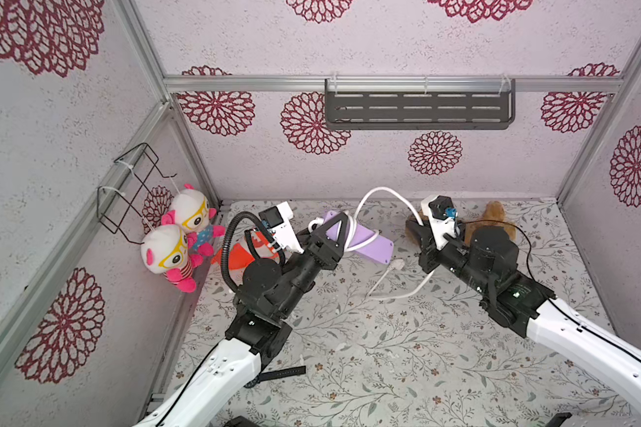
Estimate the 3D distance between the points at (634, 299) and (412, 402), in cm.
63.7
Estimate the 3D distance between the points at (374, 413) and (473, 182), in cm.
79.1
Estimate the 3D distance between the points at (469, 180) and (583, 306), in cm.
51.1
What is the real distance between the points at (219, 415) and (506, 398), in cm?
64.9
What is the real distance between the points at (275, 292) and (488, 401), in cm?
58.5
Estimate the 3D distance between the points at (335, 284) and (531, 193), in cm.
75.1
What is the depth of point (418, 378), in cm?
86.7
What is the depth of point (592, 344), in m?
0.480
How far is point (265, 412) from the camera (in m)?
0.820
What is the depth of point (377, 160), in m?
1.170
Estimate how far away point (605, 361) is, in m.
0.464
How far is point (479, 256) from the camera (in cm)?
55.4
